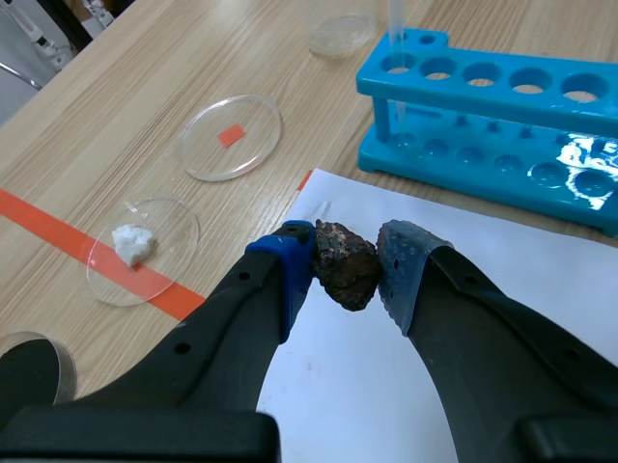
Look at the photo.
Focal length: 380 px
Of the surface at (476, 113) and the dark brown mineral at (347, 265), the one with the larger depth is the surface at (476, 113).
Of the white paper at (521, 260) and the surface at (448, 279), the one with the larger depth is the white paper at (521, 260).
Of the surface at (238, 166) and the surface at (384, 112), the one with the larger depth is the surface at (238, 166).
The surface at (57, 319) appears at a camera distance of 265 millimetres.
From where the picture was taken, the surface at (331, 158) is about 278 millimetres away.
